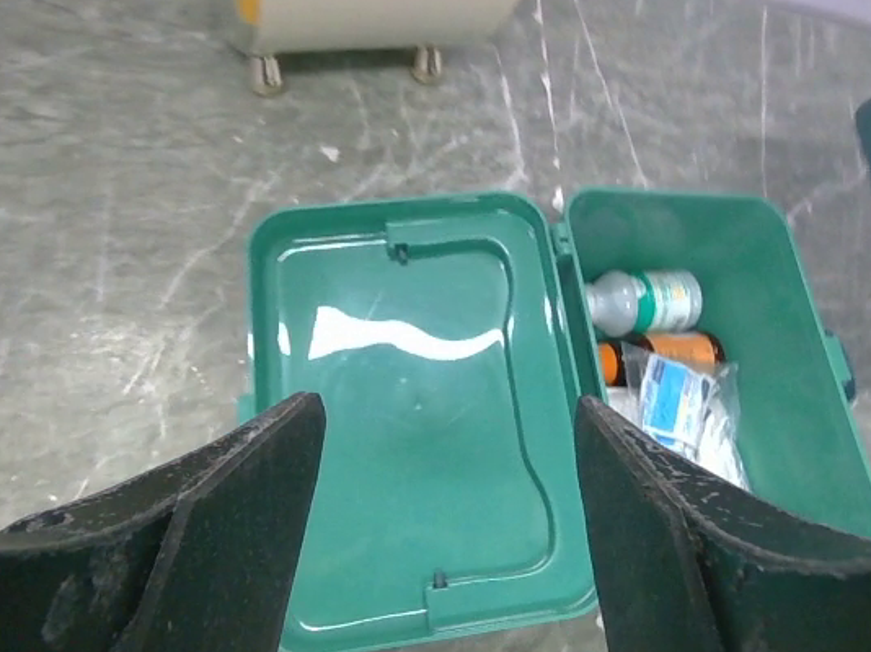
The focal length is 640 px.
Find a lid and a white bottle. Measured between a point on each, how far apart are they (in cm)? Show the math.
Lid: at (411, 409), depth ≈ 32.5 cm
White bottle: at (646, 299), depth ≈ 43.6 cm
Difference across the image ≈ 16.2 cm
Depth difference = 43.6 - 32.5 = 11.1 cm
Straight-line distance = √(difference across the image² + depth difference²) = √(16.2² + 11.1²) = 19.6 cm
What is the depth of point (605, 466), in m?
0.114
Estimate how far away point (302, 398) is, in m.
0.139
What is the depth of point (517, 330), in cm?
33.7
